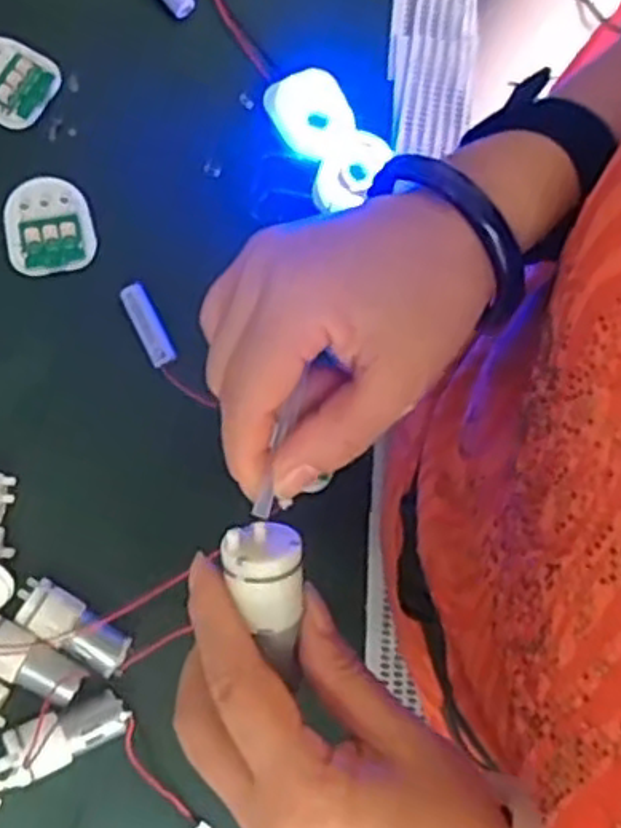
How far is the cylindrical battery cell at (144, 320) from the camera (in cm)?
53.7
